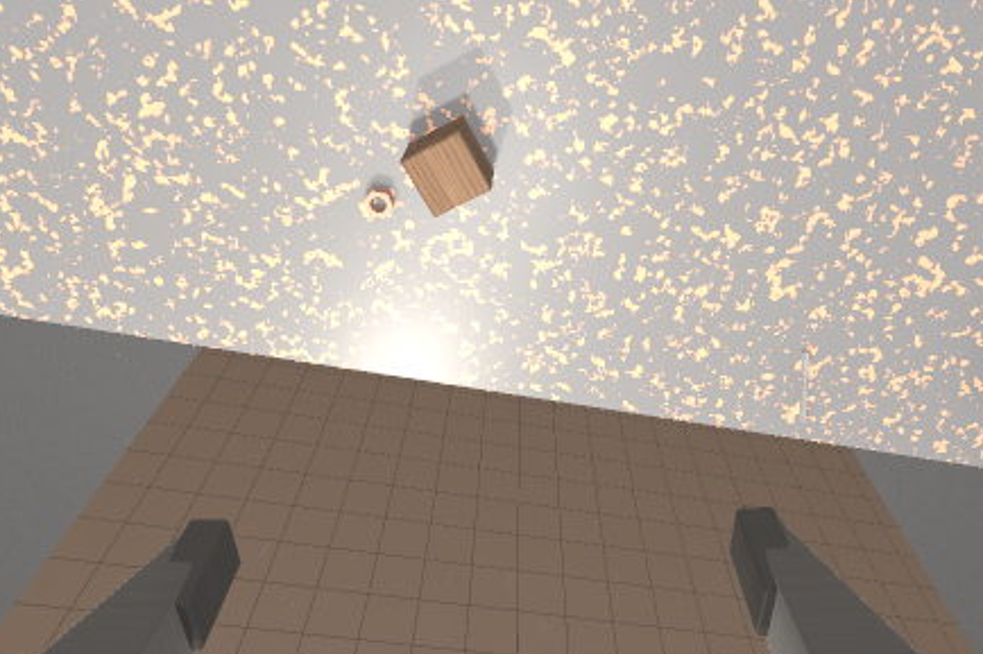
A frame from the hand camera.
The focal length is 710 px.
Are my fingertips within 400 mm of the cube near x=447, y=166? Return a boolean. True
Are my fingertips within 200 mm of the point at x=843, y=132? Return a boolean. False
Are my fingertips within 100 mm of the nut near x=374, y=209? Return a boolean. False
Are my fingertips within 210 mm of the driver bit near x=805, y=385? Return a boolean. False
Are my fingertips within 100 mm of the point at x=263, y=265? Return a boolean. False
